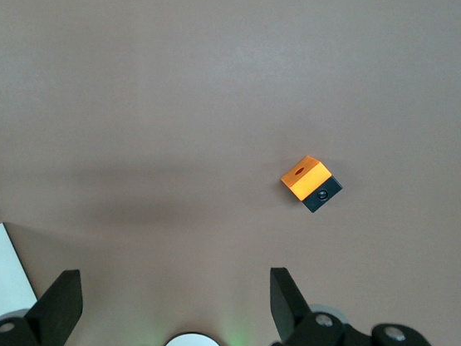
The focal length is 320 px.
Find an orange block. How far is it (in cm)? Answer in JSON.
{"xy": [310, 173], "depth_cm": 56.9}
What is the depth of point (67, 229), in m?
0.674
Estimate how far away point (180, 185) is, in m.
0.652
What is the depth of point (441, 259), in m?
0.661
